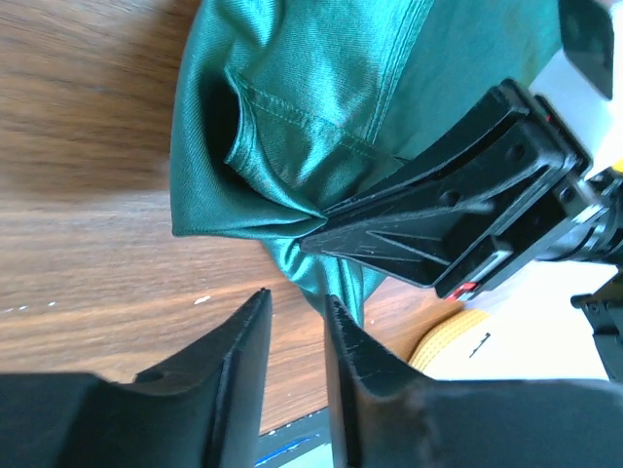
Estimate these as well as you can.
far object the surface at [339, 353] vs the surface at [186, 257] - The surface at [186, 257].
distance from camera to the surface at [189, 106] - 13.3 cm.
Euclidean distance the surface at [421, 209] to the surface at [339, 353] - 10.9 cm.
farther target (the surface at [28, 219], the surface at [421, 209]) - The surface at [421, 209].
